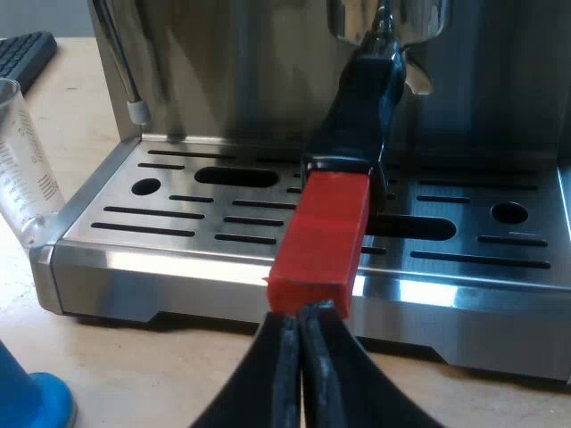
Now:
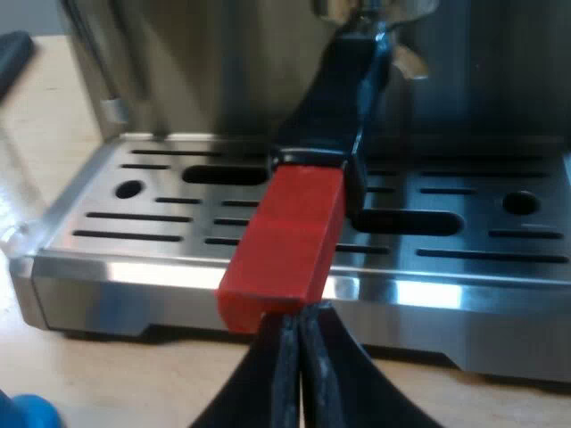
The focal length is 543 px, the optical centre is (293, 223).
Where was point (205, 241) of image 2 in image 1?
[216, 237]
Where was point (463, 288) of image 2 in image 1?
[454, 288]
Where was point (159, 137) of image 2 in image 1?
[174, 139]
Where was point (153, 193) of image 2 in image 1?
[168, 191]
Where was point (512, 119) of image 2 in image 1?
[507, 135]
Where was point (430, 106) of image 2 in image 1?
[431, 120]
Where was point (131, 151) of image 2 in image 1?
[148, 151]
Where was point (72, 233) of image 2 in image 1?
[91, 225]
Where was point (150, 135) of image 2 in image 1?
[165, 137]
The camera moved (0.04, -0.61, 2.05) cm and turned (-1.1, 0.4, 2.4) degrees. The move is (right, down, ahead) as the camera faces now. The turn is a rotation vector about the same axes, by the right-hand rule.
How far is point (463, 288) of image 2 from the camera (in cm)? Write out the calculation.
Match in image 1: (454, 288)
Lens distortion: small
Without the rotation = (454, 288) rotated by (1.1, -0.4, -2.4) degrees = (452, 271)
Shift in y = 271 - 288 = -17 px
Pixels from centre = 271 - 223 = 48 px
Depth = (focal length * move down - pixels from centre * move ahead) / shift = (543 * (-0.61) - 48 * 2.05) / (-17) = (-331.23 - 98.4) / (-17) = -429.63 / (-17) = 25.3 cm
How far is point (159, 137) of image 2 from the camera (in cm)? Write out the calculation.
Match in image 1: (174, 139)
Lens distortion: small
Without the rotation = (174, 139) rotated by (1.1, -0.4, -2.4) degrees = (166, 133)
Shift in x = 166 - 159 = 7 px, too small to triangulate
Depth by eye ~ 37.4 cm
